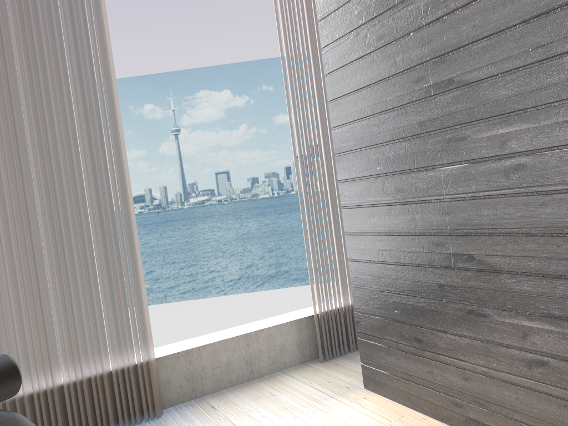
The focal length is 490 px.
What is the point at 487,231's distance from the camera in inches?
65.1

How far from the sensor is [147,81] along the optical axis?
31.4m

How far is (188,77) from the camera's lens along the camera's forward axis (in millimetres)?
31342

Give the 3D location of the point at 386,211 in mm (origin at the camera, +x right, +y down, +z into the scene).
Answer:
(435, -6, 2078)

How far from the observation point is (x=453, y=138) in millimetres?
1728

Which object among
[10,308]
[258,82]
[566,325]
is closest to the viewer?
[566,325]

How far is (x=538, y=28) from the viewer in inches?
55.7

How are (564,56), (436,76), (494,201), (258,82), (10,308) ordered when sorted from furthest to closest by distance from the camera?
(258,82), (10,308), (436,76), (494,201), (564,56)

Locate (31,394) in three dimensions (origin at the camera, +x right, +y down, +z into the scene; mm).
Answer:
(-1088, 782, 2123)

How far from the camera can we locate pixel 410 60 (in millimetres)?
1853

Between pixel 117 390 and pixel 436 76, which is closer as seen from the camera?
pixel 436 76

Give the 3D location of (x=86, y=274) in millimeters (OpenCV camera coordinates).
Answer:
(-899, 281, 2236)

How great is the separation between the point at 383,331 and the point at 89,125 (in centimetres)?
163

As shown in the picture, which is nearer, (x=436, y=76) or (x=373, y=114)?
(x=436, y=76)

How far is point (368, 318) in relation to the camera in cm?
228

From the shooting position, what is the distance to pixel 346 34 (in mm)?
2162

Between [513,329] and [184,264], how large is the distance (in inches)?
1225

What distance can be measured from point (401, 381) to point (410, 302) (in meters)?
0.39

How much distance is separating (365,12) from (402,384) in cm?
158

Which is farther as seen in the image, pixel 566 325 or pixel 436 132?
pixel 436 132

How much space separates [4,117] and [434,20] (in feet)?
5.84

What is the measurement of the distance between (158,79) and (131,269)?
31.2 metres

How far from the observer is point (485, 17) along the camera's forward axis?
1558 mm
